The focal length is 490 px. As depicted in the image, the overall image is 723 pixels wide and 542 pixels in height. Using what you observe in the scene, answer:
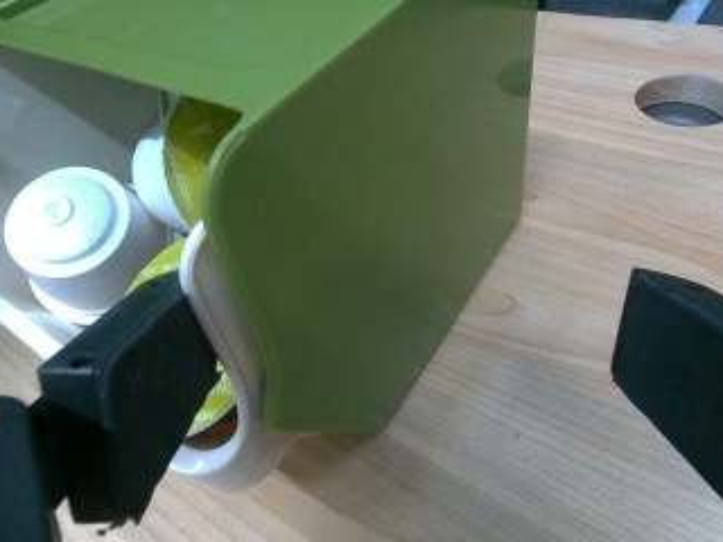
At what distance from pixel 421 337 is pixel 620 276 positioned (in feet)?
0.295

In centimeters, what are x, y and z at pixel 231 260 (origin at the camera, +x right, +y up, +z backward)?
(-2.2, 0.2, -8.4)

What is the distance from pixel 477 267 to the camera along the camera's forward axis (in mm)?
198

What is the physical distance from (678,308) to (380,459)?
0.384ft

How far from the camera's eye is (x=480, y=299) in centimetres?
20.3

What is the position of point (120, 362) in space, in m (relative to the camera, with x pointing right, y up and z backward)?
(-0.030, -0.011, -0.061)

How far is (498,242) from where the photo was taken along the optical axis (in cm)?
20.9

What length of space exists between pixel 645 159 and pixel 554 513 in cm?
17.5

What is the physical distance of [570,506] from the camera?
0.486 ft

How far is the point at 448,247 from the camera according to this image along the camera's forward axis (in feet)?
0.538

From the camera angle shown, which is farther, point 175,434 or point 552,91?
point 552,91

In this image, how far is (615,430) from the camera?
0.524 ft

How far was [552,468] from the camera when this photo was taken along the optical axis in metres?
0.156

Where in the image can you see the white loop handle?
(227, 373)

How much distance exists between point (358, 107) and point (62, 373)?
0.069m

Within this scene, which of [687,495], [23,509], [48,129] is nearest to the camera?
[23,509]

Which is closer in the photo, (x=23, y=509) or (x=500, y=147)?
(x=23, y=509)

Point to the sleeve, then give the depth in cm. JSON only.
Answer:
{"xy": [373, 226], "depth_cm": 12.0}

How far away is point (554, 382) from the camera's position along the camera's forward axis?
17.4cm
